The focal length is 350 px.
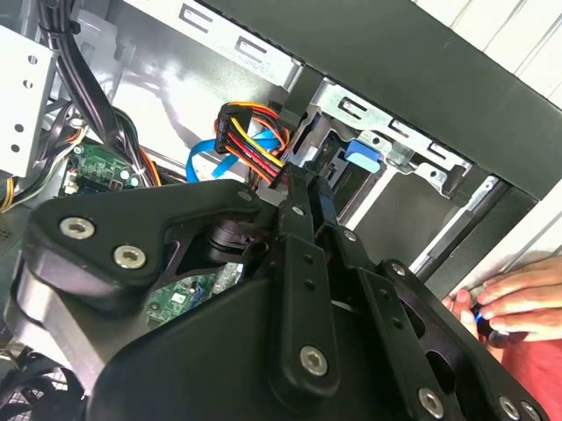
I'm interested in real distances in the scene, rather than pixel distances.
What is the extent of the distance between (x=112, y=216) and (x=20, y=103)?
0.103 metres

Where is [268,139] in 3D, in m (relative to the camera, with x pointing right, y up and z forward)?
(-0.007, 0.044, 0.224)

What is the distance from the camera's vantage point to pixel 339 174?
177 millimetres

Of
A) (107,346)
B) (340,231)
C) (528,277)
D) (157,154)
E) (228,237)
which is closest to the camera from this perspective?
(107,346)

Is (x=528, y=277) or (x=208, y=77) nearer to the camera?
(x=208, y=77)

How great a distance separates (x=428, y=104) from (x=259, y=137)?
0.112 m

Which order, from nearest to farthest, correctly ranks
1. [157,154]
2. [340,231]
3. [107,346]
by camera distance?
1. [107,346]
2. [340,231]
3. [157,154]

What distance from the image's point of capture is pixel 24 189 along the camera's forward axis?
0.310 meters

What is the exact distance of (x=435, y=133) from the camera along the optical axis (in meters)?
0.147

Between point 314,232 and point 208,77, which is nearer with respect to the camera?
point 314,232

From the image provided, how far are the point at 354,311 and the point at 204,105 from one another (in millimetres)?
258

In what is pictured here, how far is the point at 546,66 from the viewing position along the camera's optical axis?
0.307m

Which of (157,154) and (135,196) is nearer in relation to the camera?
(135,196)

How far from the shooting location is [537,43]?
0.296 meters

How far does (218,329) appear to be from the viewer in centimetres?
7.0

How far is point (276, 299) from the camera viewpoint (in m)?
0.080

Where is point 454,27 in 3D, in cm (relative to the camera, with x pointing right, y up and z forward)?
(14.5, 15.0, 28.6)

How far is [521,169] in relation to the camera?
0.517ft

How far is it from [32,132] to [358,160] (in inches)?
5.70

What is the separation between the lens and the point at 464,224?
176mm

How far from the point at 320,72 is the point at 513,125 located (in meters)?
0.087

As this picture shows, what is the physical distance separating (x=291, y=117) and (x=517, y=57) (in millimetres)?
273

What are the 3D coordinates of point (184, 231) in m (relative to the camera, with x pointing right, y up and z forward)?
(-0.026, -0.006, 0.095)
